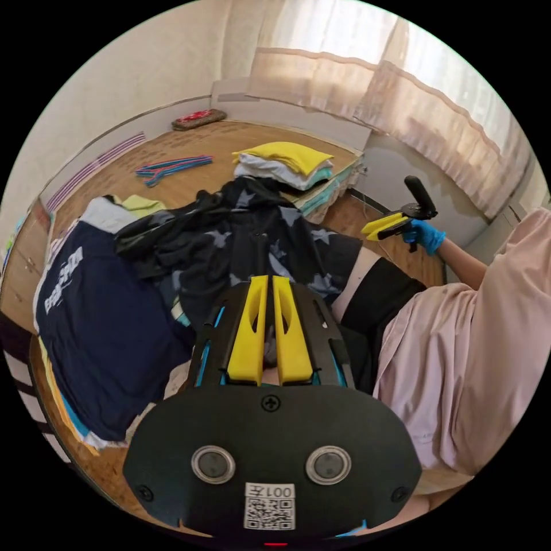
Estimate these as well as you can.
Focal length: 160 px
### Measure how far the surface at (x=402, y=298) and the surface at (x=295, y=244) are from each other. Report lengths in m.
0.270

### What's the z-distance of the surface at (x=343, y=150) from the camera (m)?
0.965

### What distance is the surface at (x=323, y=140) from the camera at (m)?
1.016

### closer to camera: the surface at (x=152, y=288) or the surface at (x=405, y=253)?
surface at (x=152, y=288)

